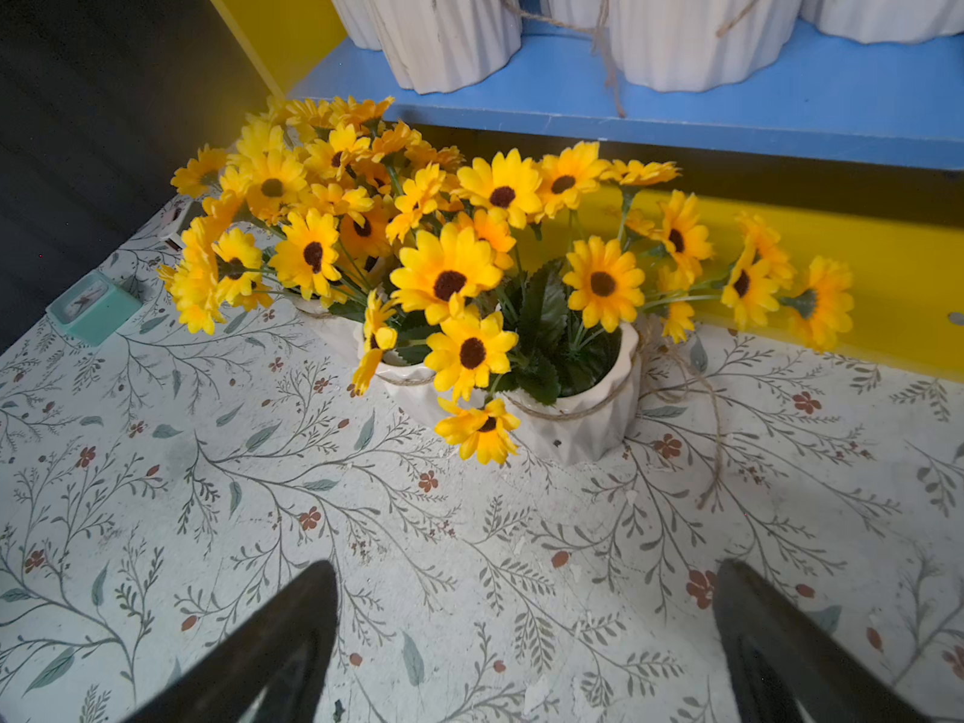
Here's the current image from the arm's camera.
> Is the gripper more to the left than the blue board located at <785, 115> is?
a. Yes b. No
a.
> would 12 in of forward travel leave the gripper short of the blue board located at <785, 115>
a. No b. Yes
a.
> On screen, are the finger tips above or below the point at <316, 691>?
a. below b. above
b.
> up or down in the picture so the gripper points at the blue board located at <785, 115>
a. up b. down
a.
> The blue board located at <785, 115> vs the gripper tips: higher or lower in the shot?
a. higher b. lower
a.
